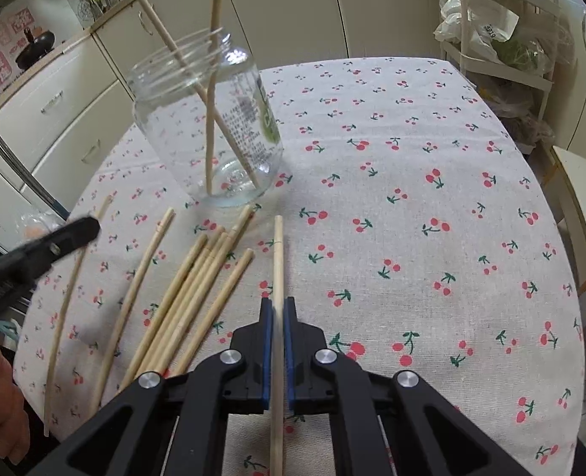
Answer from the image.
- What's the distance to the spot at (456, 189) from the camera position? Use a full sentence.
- The camera is separated from the spot at (456, 189) by 6.0 inches.
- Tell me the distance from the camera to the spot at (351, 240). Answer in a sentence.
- The distance between the camera and the spot at (351, 240) comes out to 6.0 inches.
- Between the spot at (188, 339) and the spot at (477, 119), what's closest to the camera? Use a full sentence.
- Between the spot at (188, 339) and the spot at (477, 119), the one closer to the camera is the spot at (188, 339).
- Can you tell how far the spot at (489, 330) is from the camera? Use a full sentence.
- Relative to the camera, the spot at (489, 330) sits at a depth of 4.0 inches.
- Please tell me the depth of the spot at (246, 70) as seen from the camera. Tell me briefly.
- The spot at (246, 70) sits 4.9 inches from the camera.
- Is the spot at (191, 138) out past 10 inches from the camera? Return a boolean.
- False
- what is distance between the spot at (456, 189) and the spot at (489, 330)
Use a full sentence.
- The vector from the spot at (456, 189) to the spot at (489, 330) has a length of 3.8 inches.
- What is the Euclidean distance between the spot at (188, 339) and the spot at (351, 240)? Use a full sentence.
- The direct distance between the spot at (188, 339) and the spot at (351, 240) works out to 4.5 inches.
